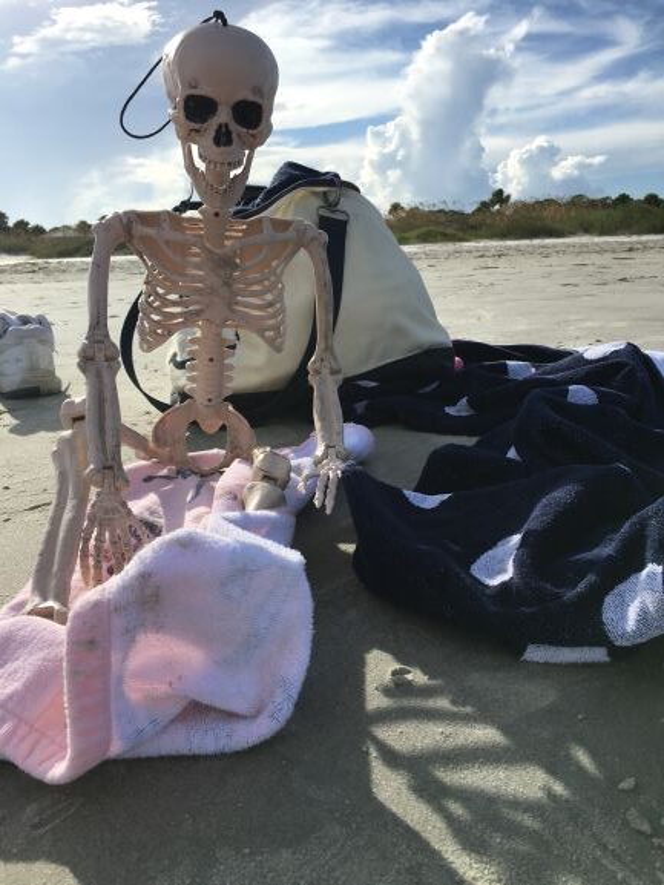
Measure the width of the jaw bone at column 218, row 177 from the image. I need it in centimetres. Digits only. 4.2
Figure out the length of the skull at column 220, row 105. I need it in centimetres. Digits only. 11.9
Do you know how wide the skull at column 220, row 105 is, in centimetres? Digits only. 6.6
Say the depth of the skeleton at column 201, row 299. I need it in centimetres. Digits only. 94.2
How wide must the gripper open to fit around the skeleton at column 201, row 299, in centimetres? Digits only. 16.7
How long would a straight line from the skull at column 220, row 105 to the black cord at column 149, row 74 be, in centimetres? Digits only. 9.9
